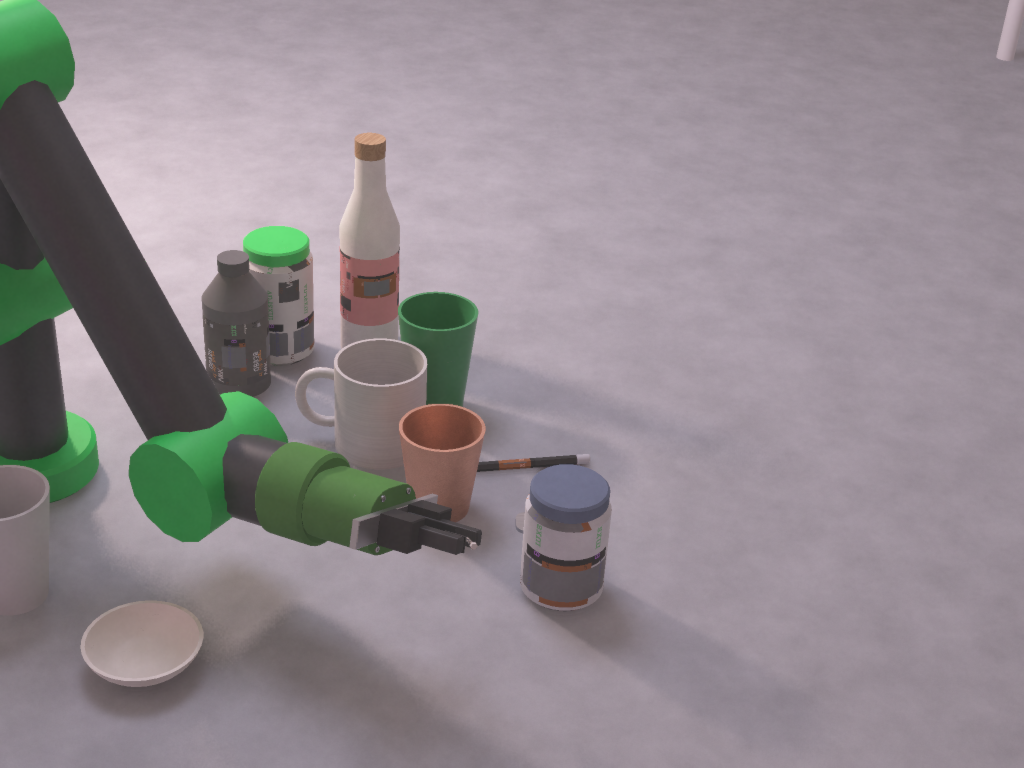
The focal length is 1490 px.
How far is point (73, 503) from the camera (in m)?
1.305
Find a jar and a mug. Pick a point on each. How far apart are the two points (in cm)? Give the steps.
Jar: pixel (285, 289), depth ≈ 146.7 cm
Mug: pixel (370, 405), depth ≈ 133.7 cm
Gap in the image plane ≈ 14.7 cm
Depth gap = 146.7 − 133.7 = 13.0 cm
Total distance = √(gap in the image plane² + depth gap²) = √(14.7² + 13.0²) = 19.6 cm
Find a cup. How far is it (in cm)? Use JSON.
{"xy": [441, 343], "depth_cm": 138.5}
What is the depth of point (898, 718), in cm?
113.4
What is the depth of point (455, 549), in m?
1.056
